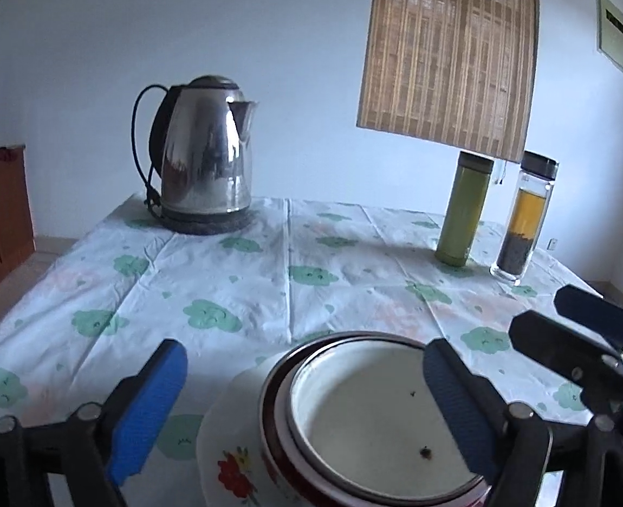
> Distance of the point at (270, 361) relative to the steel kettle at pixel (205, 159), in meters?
approx 0.362 m
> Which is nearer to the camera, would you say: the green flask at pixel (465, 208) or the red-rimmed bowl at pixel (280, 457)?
That would be the red-rimmed bowl.
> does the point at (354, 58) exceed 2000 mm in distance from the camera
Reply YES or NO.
NO
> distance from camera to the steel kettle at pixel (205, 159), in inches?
18.7 in, roughly.
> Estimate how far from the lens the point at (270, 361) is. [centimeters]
About 22.1 cm.
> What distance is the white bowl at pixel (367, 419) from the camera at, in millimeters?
Somewhere near 174 mm.
